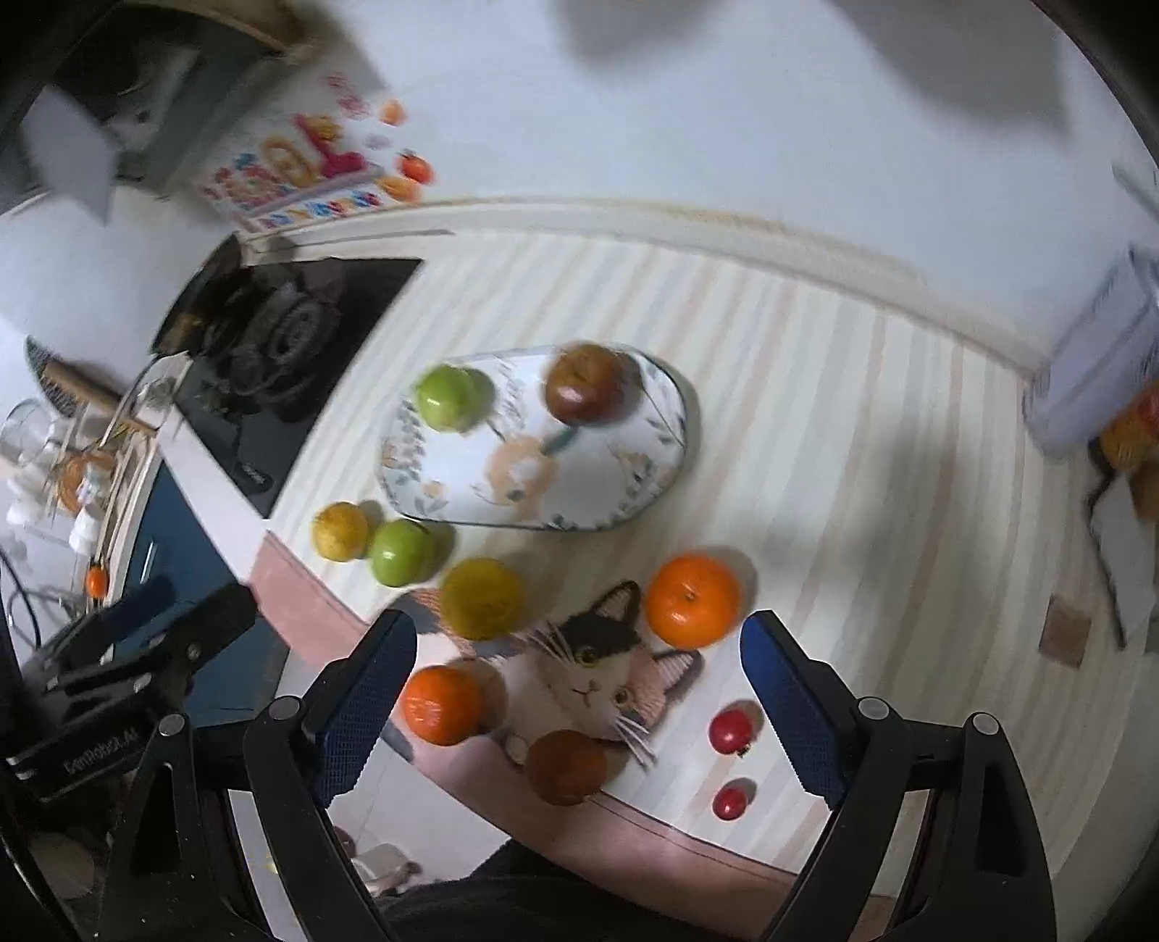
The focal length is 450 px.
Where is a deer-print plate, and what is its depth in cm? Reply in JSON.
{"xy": [525, 469], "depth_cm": 37.0}
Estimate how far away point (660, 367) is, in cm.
34.0
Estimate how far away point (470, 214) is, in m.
0.492
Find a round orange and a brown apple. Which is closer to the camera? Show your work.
Round orange: at (694, 593), depth ≈ 26.5 cm
Brown apple: at (593, 384), depth ≈ 31.5 cm
Depths: 26.5 < 31.5
Closer to the camera: round orange
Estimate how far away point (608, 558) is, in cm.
33.4
